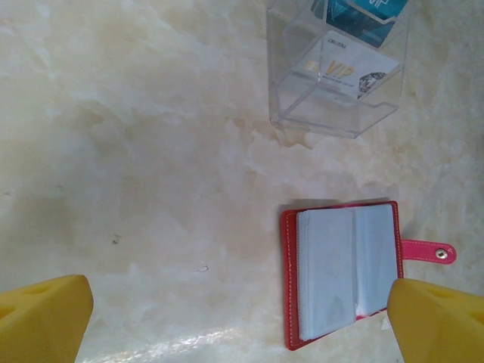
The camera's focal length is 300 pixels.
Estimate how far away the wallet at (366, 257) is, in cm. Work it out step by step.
Real size ~ 10.0 cm
Endpoints: (361, 203), (372, 314)
Size in the image = sqrt((372 - 361)**2 + (314 - 203)**2) = 112 px
Distance = focal length * real size / size in the image = 300 * 10.0 / 112 = 26.8 cm
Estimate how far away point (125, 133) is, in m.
0.17
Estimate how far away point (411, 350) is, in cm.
8.3
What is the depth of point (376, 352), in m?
0.28
